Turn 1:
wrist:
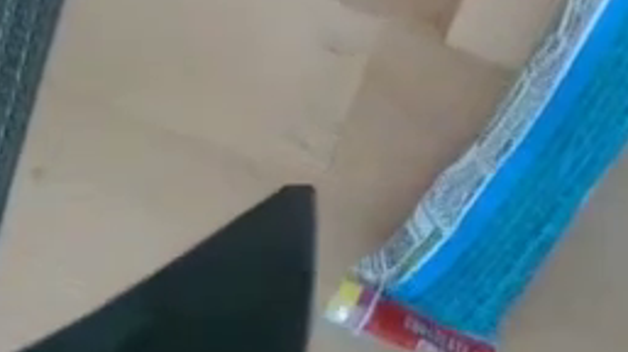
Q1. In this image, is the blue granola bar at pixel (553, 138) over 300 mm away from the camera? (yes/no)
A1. No.

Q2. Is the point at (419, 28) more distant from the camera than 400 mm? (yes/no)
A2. No.

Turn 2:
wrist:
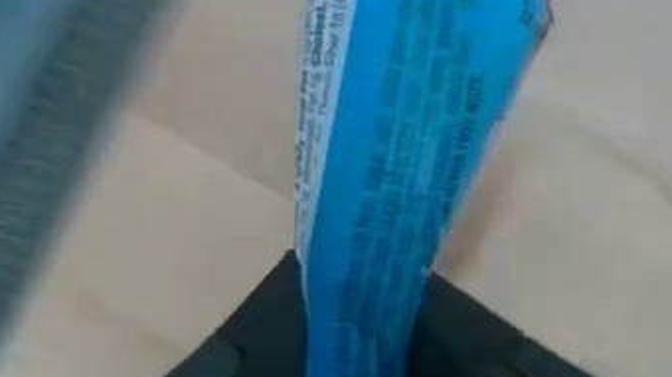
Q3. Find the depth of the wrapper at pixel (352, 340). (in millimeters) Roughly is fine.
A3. Approximately 83 mm.

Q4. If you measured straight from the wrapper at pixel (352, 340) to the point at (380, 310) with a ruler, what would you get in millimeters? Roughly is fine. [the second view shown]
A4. Straight line: 5 mm.

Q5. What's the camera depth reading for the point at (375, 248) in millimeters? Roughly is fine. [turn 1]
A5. Somewhere near 206 mm.

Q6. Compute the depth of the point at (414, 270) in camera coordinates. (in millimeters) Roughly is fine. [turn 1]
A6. About 185 mm.

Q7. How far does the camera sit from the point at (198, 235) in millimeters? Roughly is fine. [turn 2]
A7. The camera is 160 mm from the point at (198, 235).

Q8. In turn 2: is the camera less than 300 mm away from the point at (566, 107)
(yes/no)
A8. Yes.

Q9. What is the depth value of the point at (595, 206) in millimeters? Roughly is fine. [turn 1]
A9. Close to 189 mm.

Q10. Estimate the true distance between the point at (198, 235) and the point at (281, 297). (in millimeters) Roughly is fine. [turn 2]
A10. It's about 81 mm.

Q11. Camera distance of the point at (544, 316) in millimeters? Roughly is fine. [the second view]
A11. The camera is 157 mm from the point at (544, 316).

